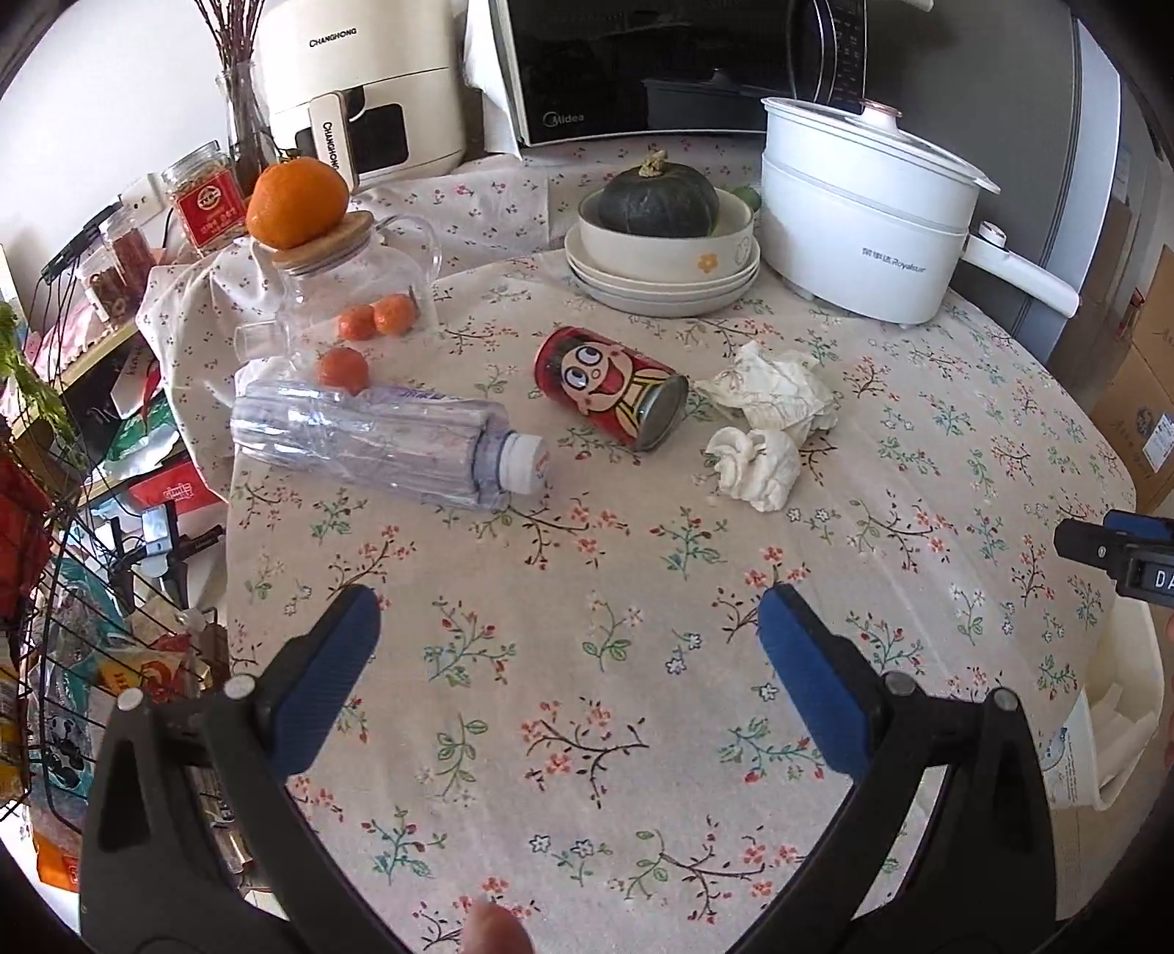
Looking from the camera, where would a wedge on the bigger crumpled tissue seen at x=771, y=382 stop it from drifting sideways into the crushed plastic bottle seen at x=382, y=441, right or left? left
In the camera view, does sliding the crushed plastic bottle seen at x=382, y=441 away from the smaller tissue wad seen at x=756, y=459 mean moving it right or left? left
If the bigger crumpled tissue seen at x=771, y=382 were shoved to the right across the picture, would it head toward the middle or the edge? the edge
